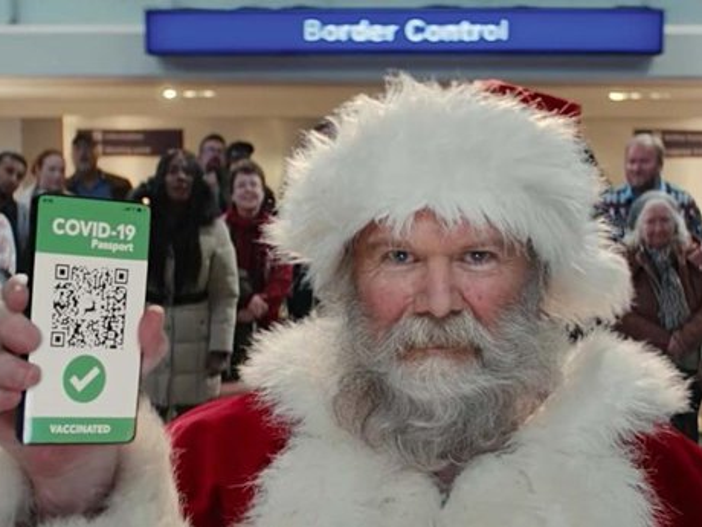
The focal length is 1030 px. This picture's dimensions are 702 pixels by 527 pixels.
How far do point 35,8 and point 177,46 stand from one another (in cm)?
106

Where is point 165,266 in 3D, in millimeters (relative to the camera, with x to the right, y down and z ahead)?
(-677, 11, 3823)

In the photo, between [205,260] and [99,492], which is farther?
[205,260]

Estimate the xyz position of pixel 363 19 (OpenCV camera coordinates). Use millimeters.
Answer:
(78, -1456, 6169)

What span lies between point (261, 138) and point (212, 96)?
923 millimetres

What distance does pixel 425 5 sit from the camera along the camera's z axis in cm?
640

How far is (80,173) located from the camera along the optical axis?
5.75 m

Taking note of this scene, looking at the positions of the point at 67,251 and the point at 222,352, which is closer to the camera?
the point at 67,251

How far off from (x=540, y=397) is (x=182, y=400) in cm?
267

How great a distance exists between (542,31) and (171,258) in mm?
3190

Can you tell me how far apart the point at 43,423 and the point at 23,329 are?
3.9 inches

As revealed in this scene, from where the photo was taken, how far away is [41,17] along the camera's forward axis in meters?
6.62

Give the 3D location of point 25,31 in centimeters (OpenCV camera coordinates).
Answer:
(-201, -143, 649)

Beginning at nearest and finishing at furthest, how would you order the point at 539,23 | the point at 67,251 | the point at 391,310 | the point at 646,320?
the point at 67,251 < the point at 391,310 < the point at 646,320 < the point at 539,23

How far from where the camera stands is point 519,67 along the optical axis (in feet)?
20.5

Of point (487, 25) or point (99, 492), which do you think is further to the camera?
point (487, 25)

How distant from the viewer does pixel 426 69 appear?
6289mm

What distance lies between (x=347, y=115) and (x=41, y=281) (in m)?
0.52

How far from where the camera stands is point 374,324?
131 centimetres

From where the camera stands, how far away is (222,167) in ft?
19.3

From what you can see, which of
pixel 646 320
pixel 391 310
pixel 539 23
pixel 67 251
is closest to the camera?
pixel 67 251

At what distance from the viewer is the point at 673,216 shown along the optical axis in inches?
146

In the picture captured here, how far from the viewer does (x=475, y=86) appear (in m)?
1.43
